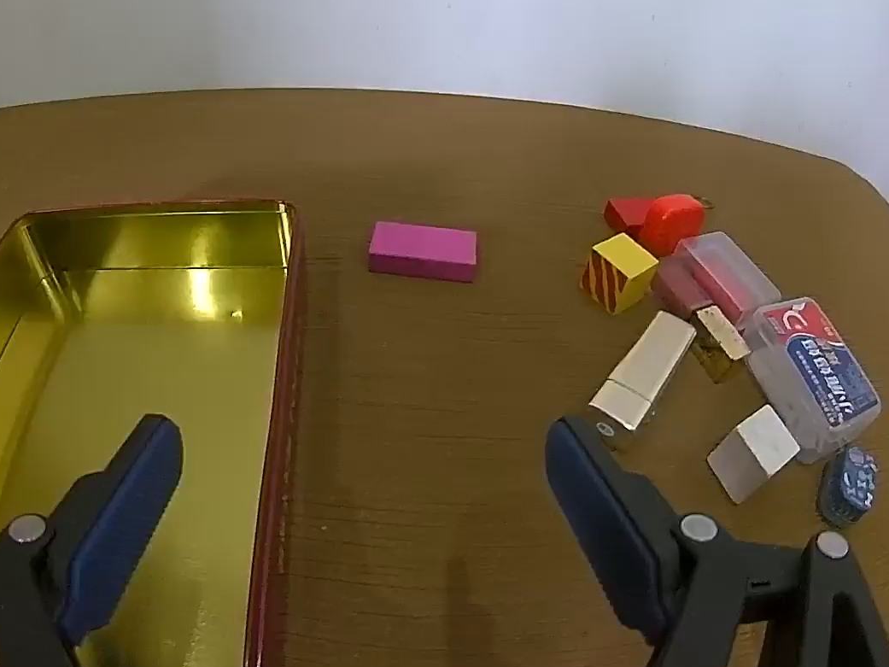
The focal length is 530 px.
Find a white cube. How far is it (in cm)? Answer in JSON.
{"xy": [762, 442], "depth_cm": 17.2}
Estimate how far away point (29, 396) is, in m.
0.22
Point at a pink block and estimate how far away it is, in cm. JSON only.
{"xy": [401, 249], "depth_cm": 28.5}
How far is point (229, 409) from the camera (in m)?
0.22
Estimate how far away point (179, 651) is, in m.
0.14
